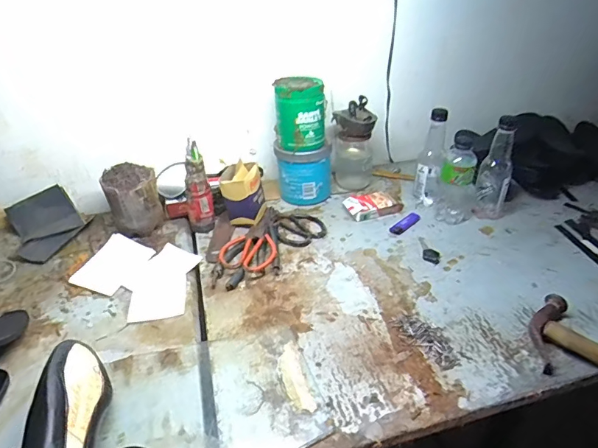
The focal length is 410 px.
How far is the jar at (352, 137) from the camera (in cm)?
93.0
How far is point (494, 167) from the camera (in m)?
0.762
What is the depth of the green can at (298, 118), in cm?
83.1
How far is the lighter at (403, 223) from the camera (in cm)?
82.7
